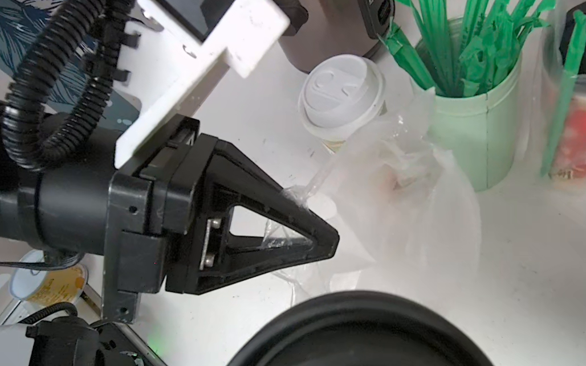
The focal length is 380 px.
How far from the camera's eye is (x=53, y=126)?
19.3 centimetres

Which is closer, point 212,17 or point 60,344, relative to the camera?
point 212,17

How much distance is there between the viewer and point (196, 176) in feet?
0.558

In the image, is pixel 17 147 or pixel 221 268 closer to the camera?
pixel 17 147

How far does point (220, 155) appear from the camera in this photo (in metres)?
0.208

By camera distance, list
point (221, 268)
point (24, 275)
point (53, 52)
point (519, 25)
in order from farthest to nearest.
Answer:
point (24, 275), point (519, 25), point (221, 268), point (53, 52)

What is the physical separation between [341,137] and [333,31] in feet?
0.832

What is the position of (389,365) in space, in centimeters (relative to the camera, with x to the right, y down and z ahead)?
(2.2, 3.9, 8.1)

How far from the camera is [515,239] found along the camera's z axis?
39.8cm

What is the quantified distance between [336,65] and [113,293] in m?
0.295

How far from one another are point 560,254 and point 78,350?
538mm

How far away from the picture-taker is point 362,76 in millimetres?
368

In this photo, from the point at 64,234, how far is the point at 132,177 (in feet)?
0.180

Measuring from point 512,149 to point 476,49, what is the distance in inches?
6.78

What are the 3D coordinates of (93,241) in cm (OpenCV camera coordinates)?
(-8.7, 2.6, 18.8)

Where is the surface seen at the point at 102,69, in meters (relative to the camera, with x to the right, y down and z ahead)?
(-0.076, -0.042, 0.182)

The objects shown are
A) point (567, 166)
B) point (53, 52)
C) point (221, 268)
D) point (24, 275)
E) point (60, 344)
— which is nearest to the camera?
point (53, 52)

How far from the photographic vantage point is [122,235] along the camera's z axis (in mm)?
160

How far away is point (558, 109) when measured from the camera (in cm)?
30.7

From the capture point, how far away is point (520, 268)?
38.1cm

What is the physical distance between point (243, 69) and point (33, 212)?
0.338 feet

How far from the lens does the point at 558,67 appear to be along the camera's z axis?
0.275 metres

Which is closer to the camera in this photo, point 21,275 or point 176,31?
point 176,31
